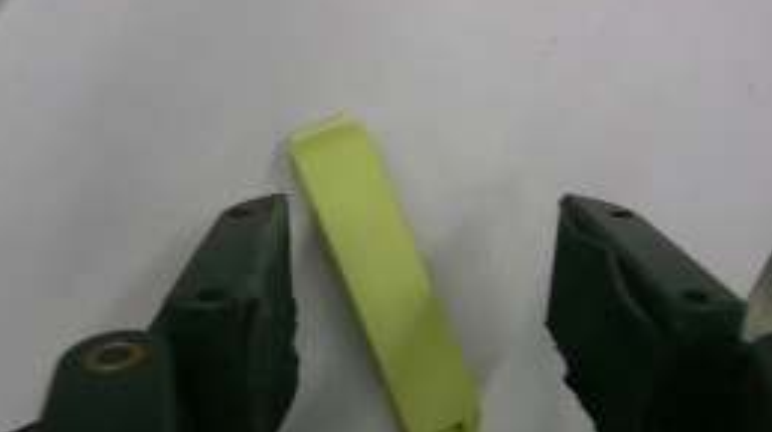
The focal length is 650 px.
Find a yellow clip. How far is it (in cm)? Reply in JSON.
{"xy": [362, 227], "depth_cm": 10.7}
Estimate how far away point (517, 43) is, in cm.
12.6
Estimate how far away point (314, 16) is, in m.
0.119
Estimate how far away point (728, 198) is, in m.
0.132
